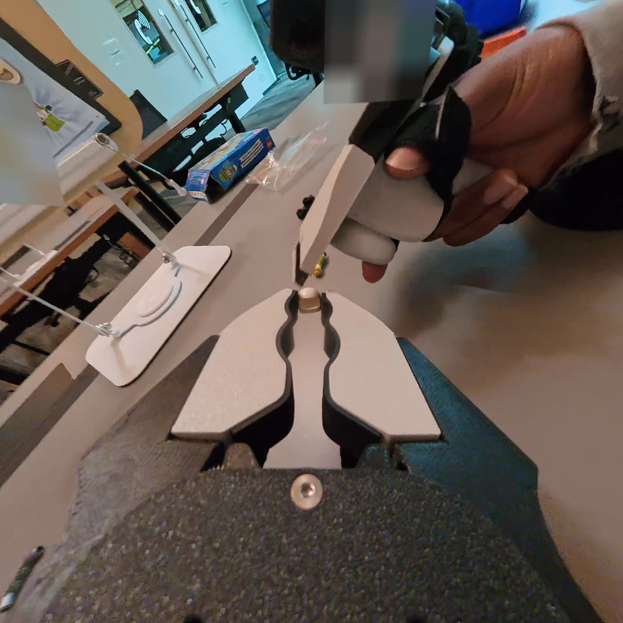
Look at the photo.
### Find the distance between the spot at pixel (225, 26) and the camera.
447.4 centimeters

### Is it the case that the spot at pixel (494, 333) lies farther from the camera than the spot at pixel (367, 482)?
Yes

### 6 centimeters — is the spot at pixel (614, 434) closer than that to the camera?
No

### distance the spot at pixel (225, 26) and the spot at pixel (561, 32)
663.9 centimeters

